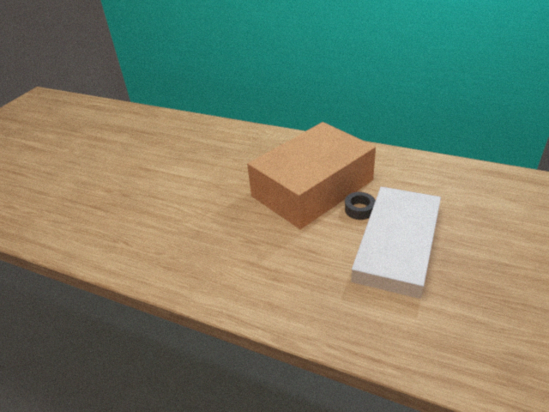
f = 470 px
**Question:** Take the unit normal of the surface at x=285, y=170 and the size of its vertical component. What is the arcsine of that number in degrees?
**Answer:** 90

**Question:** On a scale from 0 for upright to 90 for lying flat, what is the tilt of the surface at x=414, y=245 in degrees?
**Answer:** 90

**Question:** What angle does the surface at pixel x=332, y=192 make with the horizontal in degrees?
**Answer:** 90

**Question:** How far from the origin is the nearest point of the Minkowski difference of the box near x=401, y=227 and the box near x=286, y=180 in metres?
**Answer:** 0.041

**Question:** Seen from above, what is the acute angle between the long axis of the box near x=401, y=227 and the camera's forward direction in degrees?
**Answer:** 25

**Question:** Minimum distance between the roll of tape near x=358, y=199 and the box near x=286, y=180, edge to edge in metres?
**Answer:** 0.011

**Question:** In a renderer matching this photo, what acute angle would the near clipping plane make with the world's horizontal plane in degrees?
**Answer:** 50

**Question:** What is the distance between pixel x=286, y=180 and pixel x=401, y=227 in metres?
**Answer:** 0.189

